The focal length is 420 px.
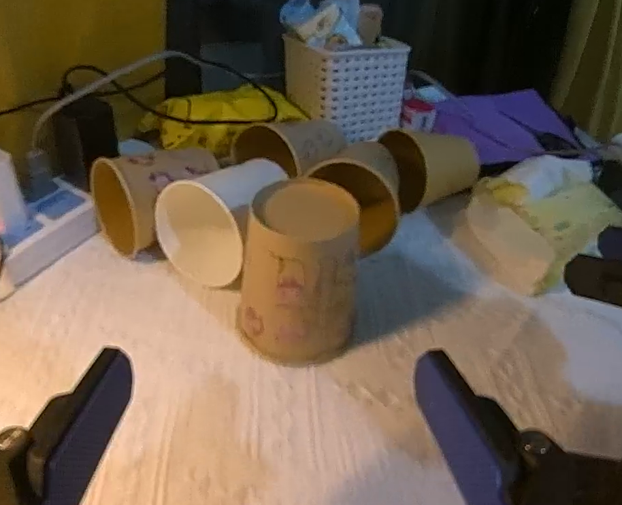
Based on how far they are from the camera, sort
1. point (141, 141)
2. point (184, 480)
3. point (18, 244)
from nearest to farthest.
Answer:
point (184, 480) → point (18, 244) → point (141, 141)

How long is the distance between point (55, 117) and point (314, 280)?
0.817ft

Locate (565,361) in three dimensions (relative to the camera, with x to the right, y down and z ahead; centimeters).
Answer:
(17.9, 7.4, 24.4)

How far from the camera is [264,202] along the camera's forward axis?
200 mm

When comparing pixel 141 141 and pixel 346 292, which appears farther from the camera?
pixel 141 141

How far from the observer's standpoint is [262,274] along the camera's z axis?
0.649ft

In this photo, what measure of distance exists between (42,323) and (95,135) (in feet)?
0.50

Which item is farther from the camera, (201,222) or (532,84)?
(532,84)

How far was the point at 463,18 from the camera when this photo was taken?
3.055 ft

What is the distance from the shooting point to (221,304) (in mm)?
256

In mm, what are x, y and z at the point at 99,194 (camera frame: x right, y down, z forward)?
(-156, -44, 279)

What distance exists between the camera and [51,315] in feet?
0.74

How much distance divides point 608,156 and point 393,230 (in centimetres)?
34.7

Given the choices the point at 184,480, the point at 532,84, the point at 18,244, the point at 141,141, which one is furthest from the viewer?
the point at 532,84

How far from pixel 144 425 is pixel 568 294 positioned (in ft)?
1.06

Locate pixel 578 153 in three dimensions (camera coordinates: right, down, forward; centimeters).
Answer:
(31.3, -11.2, 40.4)

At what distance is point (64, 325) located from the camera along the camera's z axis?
224 millimetres

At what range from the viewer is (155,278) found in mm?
266

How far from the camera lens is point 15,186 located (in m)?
0.24

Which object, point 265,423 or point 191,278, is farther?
point 191,278

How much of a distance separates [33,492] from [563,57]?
1179 mm

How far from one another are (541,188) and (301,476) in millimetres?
254

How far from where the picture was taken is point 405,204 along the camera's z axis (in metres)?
0.33
